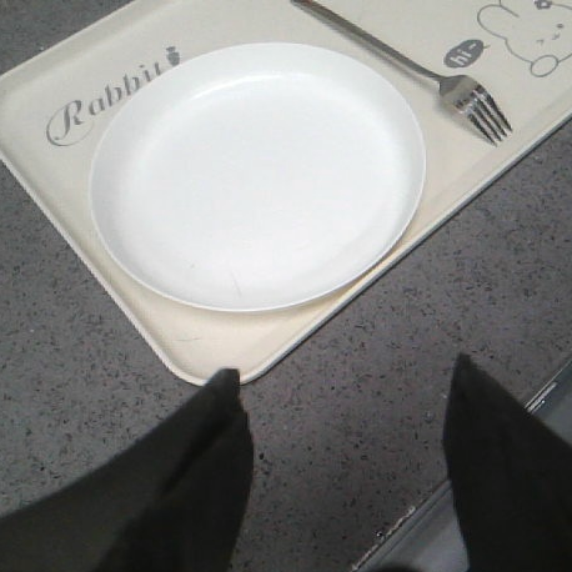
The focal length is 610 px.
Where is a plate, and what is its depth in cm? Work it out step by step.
Location: (256, 180)
Opposite edges: (90, 177), (424, 177)
Span in the image = 424 - 90 = 334 px
Actual span ≈ 18.3 cm
Depth = focal length * actual span / span in the image = 610 * 18.3 / 334 = 33.4 cm
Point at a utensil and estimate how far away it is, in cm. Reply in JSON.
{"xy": [461, 93], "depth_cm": 35.7}
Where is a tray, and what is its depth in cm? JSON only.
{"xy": [545, 55], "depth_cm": 39.1}
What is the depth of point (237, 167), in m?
0.356
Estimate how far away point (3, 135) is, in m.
0.376
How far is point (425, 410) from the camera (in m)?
0.288
